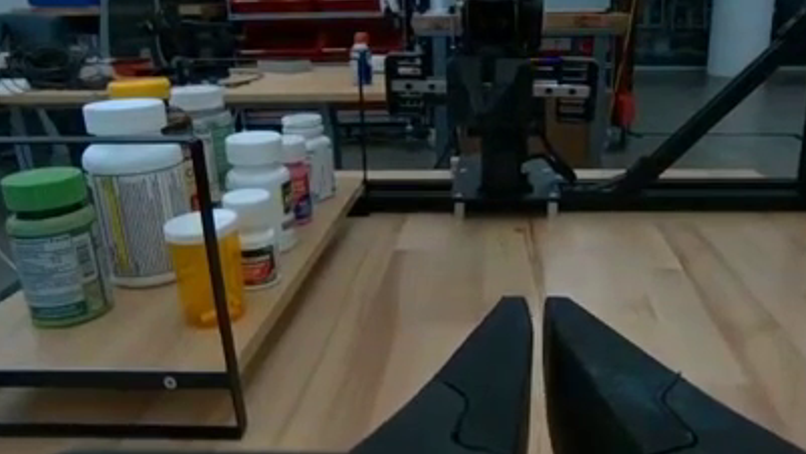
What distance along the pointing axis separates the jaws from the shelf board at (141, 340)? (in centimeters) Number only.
25.3

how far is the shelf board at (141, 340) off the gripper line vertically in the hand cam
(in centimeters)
down by 15.1

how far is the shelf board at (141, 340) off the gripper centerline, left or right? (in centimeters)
left by 22.4

